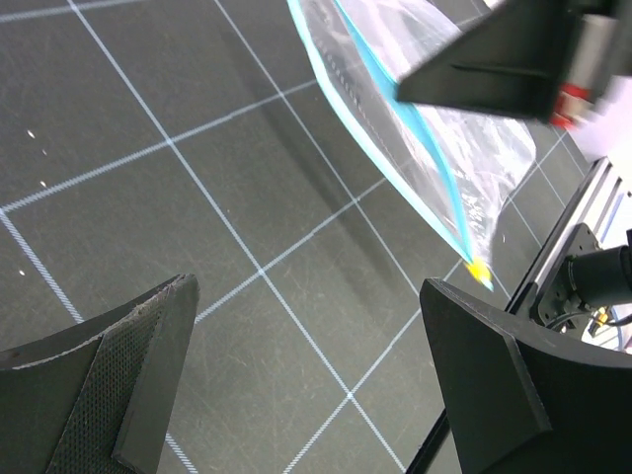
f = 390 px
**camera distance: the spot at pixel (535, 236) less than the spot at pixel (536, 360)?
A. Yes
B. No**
B. No

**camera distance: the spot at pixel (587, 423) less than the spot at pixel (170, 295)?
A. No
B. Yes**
B. Yes

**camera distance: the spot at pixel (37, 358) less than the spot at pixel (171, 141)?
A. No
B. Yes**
B. Yes

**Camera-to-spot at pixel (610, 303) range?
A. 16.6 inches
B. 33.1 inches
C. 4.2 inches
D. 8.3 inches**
A. 16.6 inches

